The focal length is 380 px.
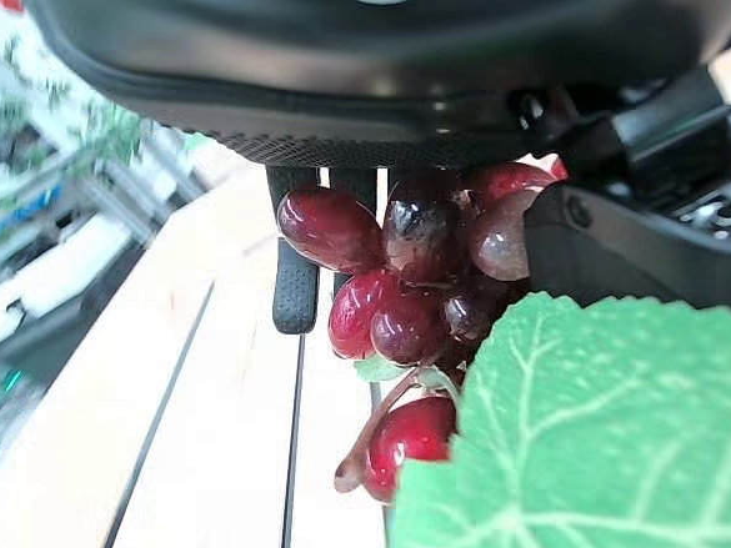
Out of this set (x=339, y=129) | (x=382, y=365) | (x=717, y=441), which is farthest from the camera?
(x=382, y=365)

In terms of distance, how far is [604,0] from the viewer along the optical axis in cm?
4.2

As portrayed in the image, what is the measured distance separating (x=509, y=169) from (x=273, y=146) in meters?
0.061

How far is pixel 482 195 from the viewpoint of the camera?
100 millimetres

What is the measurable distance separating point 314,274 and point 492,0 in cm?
10.5

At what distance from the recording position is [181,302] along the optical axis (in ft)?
1.128

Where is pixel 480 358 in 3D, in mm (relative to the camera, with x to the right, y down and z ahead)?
(23, 17, 75)

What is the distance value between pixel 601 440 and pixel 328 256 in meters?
0.087

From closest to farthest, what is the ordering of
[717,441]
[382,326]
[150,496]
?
[717,441], [382,326], [150,496]

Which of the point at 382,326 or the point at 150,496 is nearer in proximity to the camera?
the point at 382,326

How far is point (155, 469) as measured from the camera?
246 millimetres

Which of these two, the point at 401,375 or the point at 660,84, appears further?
the point at 401,375

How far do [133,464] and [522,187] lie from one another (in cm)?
27.4

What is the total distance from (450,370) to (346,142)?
0.073m

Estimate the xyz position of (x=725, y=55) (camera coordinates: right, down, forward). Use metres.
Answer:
(0.199, -0.121, 0.205)

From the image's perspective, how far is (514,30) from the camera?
4.5 cm

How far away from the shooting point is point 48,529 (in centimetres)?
18.6

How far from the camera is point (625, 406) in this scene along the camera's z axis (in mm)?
52

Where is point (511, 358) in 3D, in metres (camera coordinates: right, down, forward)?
(0.027, 0.016, 0.069)

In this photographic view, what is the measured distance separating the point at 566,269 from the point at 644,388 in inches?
0.86

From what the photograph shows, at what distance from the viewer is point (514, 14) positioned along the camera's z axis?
4.4 cm

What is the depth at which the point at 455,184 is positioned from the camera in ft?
0.338

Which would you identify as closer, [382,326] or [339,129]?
[339,129]
